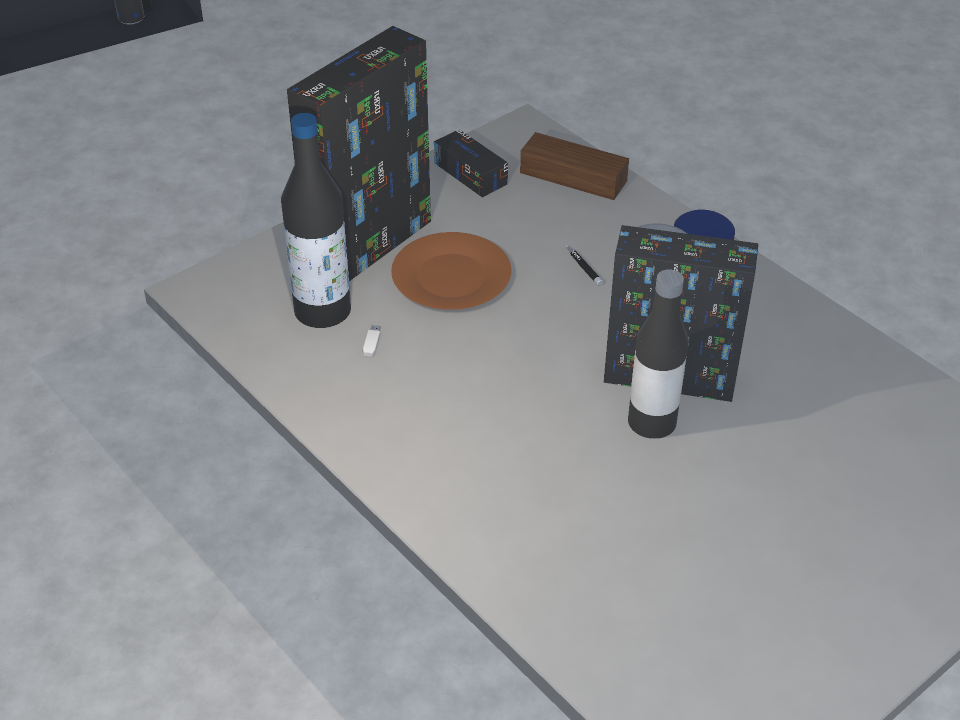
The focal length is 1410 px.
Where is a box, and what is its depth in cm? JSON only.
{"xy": [374, 140], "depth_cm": 182.4}
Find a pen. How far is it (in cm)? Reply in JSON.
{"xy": [585, 266], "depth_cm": 193.5}
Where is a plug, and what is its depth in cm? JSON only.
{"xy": [371, 341], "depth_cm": 182.5}
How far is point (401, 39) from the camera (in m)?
1.815
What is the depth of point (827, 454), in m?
1.697
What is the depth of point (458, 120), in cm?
326.7
